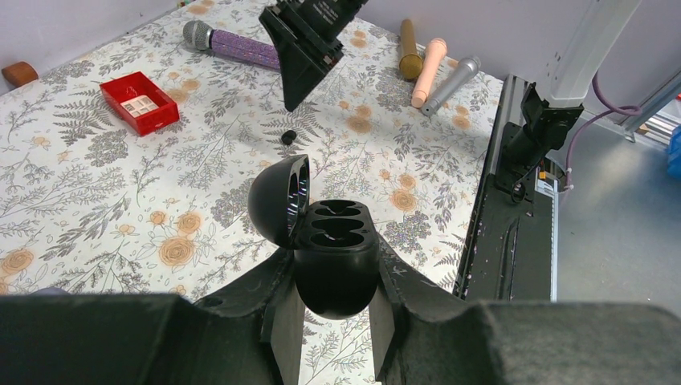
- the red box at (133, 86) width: 0.11 m.
